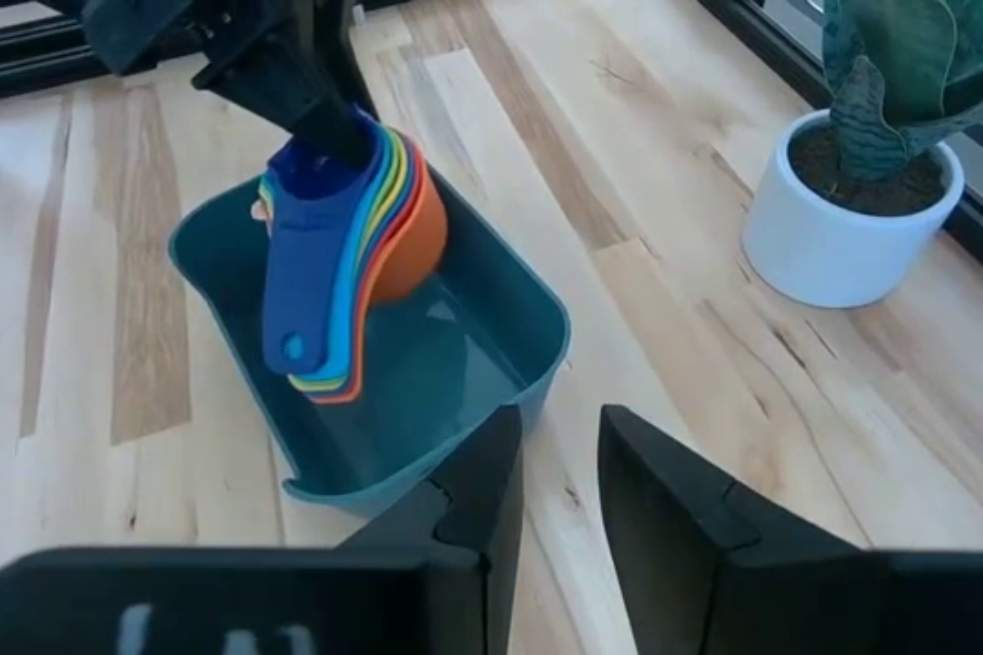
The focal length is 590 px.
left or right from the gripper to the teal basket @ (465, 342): left
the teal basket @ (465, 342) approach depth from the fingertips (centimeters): 24
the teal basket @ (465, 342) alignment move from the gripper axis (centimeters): left 4, then down 8
